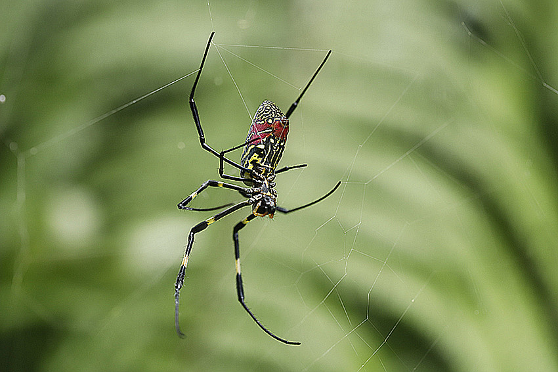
camera-to-spider at (251,176) distance	18 centimetres.
the surface at (486,284) range from camera	23 centimetres.
camera depth of the surface at (383,97)	24 centimetres.
the surface at (220,25) observed depth	24 centimetres.
the surface at (164,192) depth (from camera)	24 centimetres.
real distance the surface at (220,25) to the spider at (251,176)	8 centimetres.
